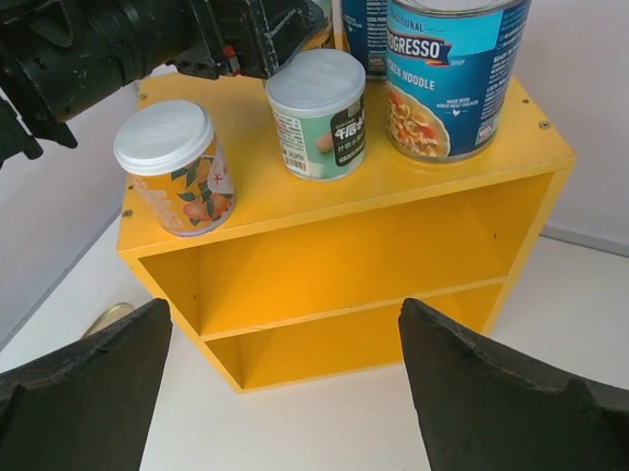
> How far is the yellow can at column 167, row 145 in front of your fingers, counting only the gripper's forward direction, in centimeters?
14.1 centimeters
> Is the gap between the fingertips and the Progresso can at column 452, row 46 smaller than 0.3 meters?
yes
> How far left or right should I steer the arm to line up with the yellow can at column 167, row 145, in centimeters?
7.4 centimeters to the left
